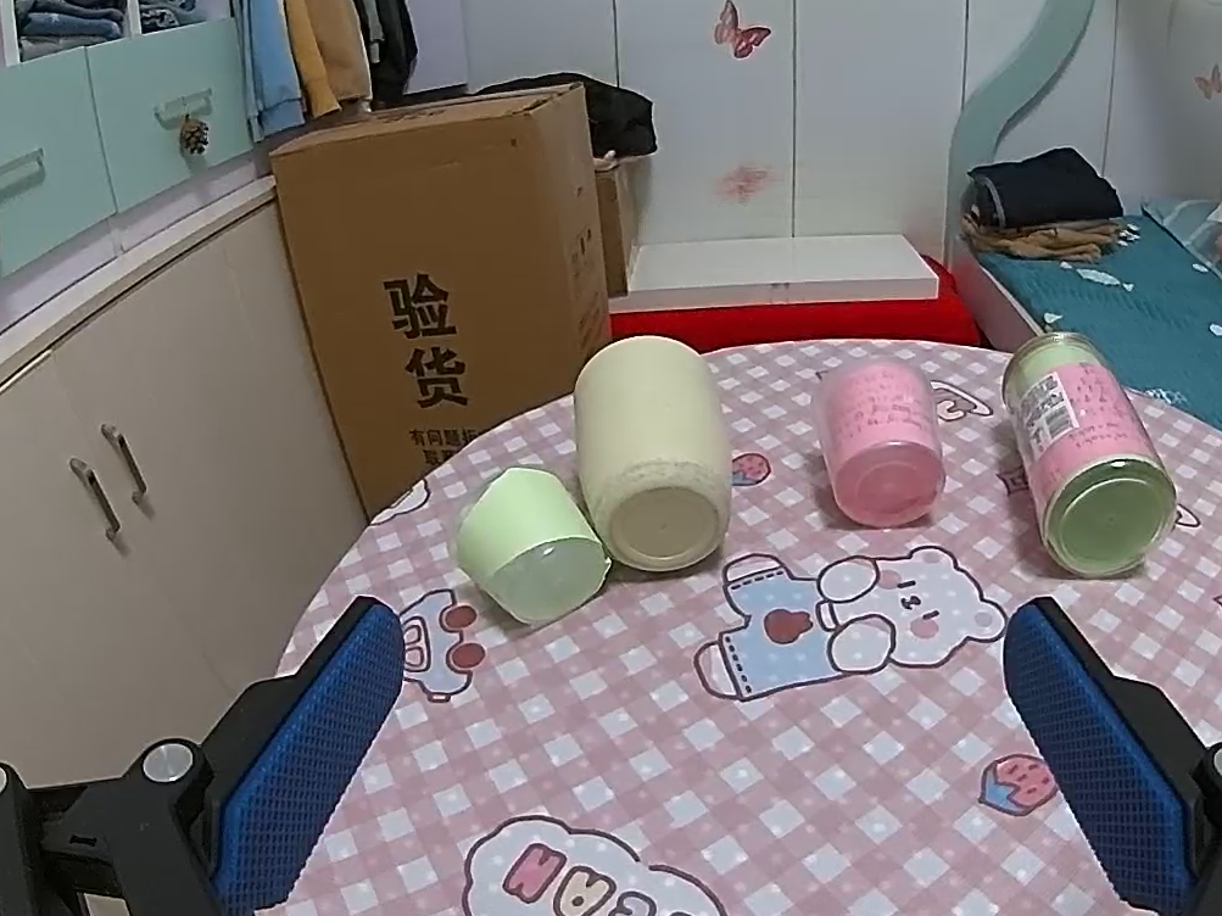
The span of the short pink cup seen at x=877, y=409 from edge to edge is 6 centimetres.
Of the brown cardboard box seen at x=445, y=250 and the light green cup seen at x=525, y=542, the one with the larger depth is the brown cardboard box.
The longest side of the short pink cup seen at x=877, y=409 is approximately 9 centimetres.
